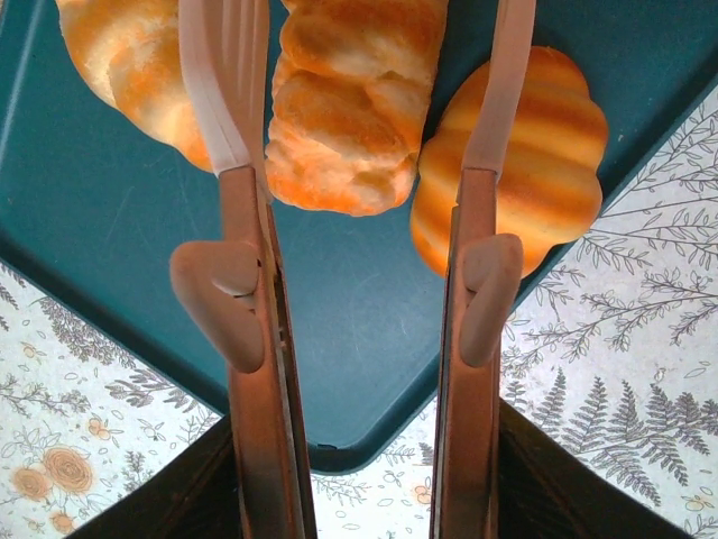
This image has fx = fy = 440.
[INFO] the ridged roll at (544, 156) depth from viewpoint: 142 millimeters
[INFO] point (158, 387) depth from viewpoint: 269 millimeters
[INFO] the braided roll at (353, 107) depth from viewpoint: 147 millimeters
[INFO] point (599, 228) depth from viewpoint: 192 millimeters
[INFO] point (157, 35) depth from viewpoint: 163 millimeters
